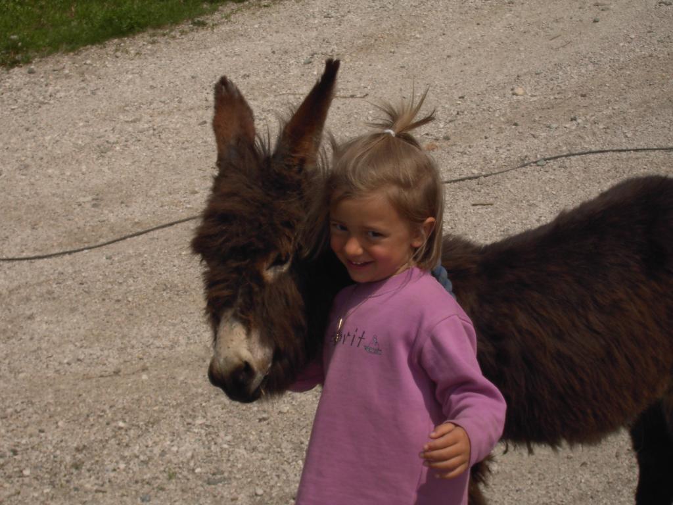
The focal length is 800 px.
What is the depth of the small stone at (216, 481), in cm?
443.8
